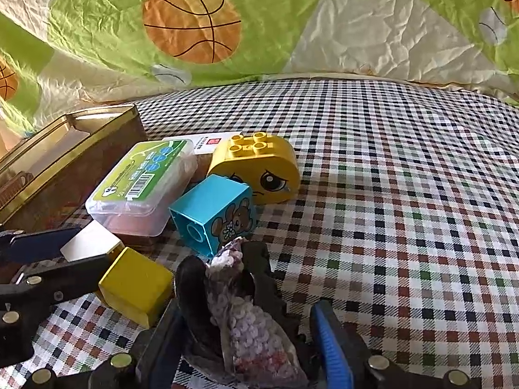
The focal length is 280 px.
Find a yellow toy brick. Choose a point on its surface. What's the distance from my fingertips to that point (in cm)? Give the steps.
Where the fingertips would meet: pixel (250, 311), depth ≈ 12.9 cm
Yellow toy brick: pixel (261, 160), depth ≈ 17.0 cm
Ahead = object depth − fingertip depth = 17.0 − 12.9 = 4.1 cm
Right of the fingertips ≈ 0.7 cm
Down from the fingertips ≈ -8.1 cm
Distance = √(ahead² + right² + down²) = √(4.1² + 0.7² + (-8.1)²) = 9.1 cm
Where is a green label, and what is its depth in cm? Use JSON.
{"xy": [133, 179], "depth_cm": 16.3}
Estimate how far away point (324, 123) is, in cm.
27.2
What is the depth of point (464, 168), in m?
0.191
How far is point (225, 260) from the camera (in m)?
0.113
